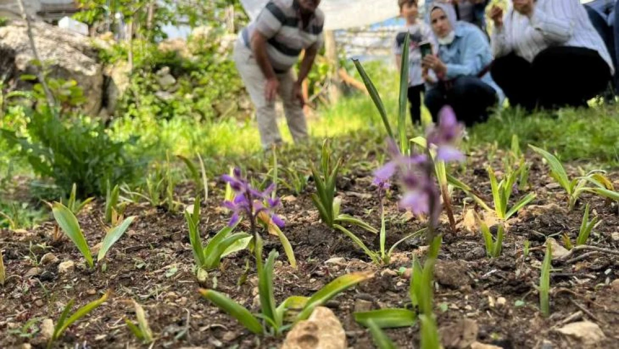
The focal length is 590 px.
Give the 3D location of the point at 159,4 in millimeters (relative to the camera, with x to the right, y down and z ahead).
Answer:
(-2074, -2339, 8117)

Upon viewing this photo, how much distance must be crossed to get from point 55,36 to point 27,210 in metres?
5.48

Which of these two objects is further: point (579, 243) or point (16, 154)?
point (16, 154)

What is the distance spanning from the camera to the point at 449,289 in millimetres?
1104

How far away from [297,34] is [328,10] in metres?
0.69

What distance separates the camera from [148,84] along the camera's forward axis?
7.28 m

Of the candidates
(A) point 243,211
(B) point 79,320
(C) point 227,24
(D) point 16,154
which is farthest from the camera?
(C) point 227,24

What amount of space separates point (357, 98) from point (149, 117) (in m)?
2.89

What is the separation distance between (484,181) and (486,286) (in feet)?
4.00

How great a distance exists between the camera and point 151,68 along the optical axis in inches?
295

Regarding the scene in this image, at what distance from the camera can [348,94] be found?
30.2ft

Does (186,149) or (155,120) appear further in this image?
(155,120)

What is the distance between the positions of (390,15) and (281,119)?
2812 mm

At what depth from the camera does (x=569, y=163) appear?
2.64 m

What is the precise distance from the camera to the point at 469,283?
1.12 m

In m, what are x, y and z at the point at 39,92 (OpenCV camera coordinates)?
(-2.32, -0.70, 5.05)

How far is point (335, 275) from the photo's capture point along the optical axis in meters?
1.24

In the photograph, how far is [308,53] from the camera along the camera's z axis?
441cm

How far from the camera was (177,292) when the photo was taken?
4.02 ft

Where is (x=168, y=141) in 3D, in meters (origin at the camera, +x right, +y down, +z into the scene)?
(-1.29, -0.30, 5.39)

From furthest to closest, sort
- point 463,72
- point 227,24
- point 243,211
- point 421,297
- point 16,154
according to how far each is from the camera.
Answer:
point 227,24, point 463,72, point 16,154, point 243,211, point 421,297

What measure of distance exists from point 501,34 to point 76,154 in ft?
9.66
